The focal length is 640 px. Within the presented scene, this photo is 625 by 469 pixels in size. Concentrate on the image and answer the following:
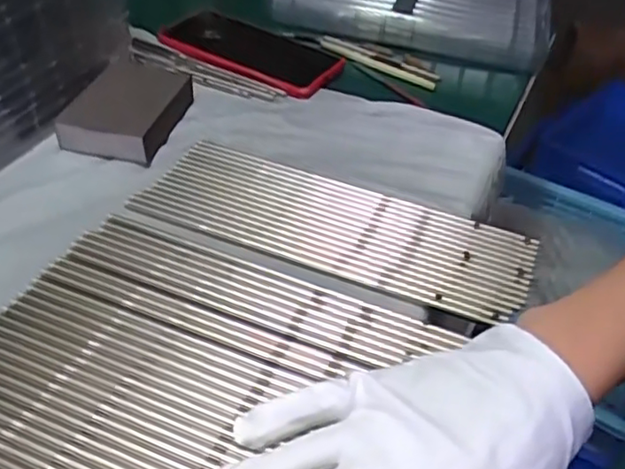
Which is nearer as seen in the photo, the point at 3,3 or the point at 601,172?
the point at 3,3

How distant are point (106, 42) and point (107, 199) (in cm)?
14.7

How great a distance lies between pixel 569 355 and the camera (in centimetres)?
30.1

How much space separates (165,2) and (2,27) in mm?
330

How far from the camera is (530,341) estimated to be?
306 mm

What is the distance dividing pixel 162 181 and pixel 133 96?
0.256 ft

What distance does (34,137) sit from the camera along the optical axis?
0.470 metres

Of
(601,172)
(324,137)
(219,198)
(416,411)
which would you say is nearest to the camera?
(416,411)

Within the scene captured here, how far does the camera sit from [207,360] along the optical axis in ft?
1.112

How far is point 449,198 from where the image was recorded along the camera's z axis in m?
0.457

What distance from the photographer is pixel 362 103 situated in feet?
1.760

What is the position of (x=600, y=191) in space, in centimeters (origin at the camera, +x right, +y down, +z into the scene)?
(58.1, -8.7, 129.7)

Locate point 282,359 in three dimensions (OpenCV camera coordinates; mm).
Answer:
(-16, 67, 345)

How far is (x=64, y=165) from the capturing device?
1.474ft

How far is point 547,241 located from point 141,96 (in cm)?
62.8

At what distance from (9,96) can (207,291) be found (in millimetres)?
197

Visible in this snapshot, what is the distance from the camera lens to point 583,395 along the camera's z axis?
288mm

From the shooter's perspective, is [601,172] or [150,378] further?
[601,172]

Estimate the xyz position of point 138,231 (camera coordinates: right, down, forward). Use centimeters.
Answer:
(-11.0, -0.2, 40.8)

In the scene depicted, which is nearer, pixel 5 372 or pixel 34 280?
pixel 5 372

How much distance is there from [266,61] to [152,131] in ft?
0.892

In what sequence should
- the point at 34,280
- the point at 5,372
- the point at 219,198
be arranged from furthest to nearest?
the point at 219,198, the point at 34,280, the point at 5,372

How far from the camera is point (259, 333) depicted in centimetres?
35.6
